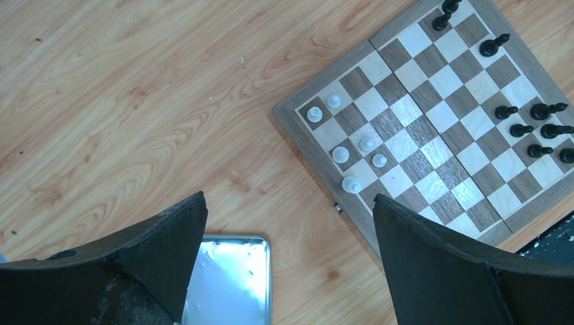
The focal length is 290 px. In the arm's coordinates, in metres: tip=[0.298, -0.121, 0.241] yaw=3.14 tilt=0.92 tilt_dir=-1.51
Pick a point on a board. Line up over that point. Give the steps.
Board: pixel (421, 89)
Spot straight below the gripper: (304, 184)
Error right in the picture ≈ 0.139 m
Error up in the picture ≈ 0.115 m
Picture right, in the arm's axes = (cos(yaw), sin(yaw)) = (cos(3.14), sin(3.14)) = (-1.000, 0.002)
Picture up, in the arm's axes = (-sin(yaw), cos(yaw)) = (-0.002, -1.000)
Move = error right × picture right + error up × picture up = 0.139 × (-1.000, 0.002) + 0.115 × (-0.002, -1.000) = (-0.139, -0.115) m
New position = tip + move = (0.298, -0.121) + (-0.139, -0.115) = (0.159, -0.236) m
Distance to move = √((-0.139)² + (-0.115)²) = 0.180 m
Lined up before moving (within 0.02 m)? 0.180 ≥ 0.02, so no
